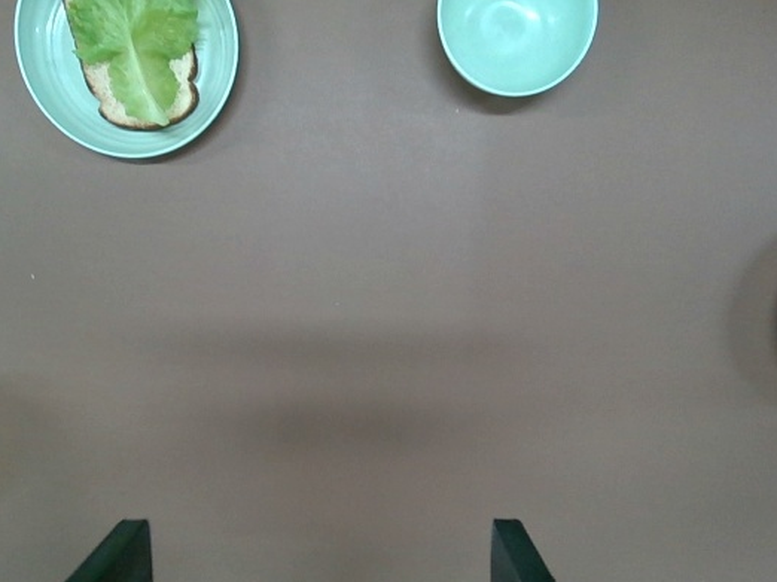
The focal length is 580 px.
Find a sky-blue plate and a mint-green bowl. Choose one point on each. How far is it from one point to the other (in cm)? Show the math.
Sky-blue plate: pixel (51, 73), depth ≈ 52.7 cm
Mint-green bowl: pixel (518, 11), depth ≈ 52.2 cm
Gap in the image plane ≈ 43.2 cm
Depth gap = 52.7 - 52.2 = 0.5 cm
Straight-line distance = √(gap in the image plane² + depth gap²) = √(43.2² + 0.5²) = 43.2 cm
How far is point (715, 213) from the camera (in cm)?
55.9
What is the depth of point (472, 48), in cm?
52.3
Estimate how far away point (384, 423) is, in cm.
59.3
